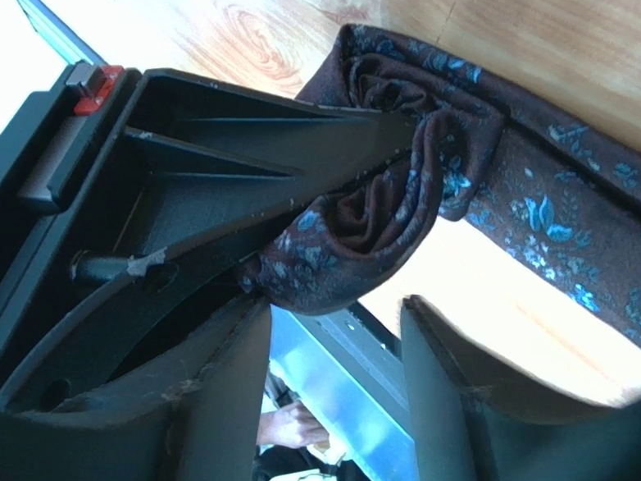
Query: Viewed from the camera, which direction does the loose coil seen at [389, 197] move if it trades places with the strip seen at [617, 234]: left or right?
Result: right
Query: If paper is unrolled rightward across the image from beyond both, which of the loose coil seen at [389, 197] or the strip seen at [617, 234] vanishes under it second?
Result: the strip
